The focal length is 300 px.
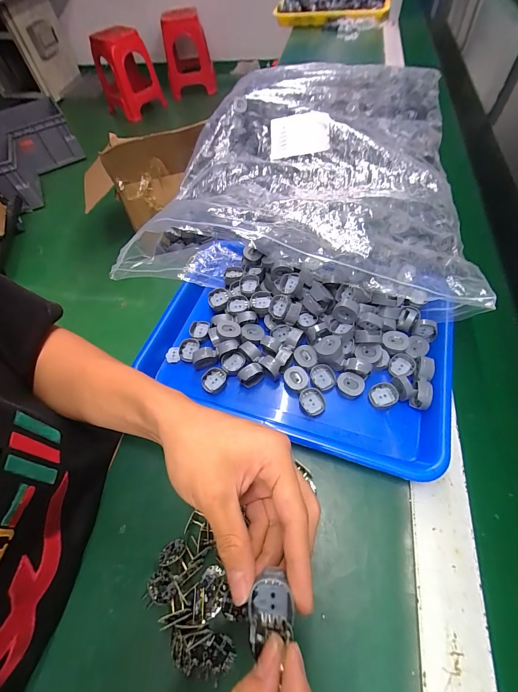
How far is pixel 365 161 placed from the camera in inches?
18.42

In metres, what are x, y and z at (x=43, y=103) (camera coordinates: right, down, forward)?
(-1.281, -1.439, 1.790)

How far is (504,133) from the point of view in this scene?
112.8 centimetres

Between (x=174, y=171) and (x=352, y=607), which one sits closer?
(x=352, y=607)

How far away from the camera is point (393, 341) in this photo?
0.339 meters

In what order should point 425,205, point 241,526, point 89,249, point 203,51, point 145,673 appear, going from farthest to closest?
1. point 203,51
2. point 89,249
3. point 425,205
4. point 145,673
5. point 241,526

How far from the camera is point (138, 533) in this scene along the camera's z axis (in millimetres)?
279

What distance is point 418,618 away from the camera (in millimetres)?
234

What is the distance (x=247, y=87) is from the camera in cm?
56.2

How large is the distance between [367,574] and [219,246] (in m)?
0.413

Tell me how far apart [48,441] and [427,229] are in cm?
45.5

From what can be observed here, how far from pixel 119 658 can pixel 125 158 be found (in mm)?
1354

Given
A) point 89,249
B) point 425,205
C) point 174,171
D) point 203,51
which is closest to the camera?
point 425,205

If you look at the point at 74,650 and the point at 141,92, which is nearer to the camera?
the point at 74,650

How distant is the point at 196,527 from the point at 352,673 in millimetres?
157

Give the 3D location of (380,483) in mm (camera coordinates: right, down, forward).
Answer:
(115, 131, 286)

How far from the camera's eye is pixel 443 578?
0.804ft

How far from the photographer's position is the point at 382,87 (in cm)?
58.3

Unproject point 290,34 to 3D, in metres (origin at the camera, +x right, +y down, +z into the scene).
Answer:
(0.102, -1.005, 0.974)

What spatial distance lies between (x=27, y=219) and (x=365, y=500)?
88.65 inches

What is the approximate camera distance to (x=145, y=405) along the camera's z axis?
8.87 inches

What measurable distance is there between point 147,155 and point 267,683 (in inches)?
54.20

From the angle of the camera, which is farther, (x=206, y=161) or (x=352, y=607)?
(x=206, y=161)
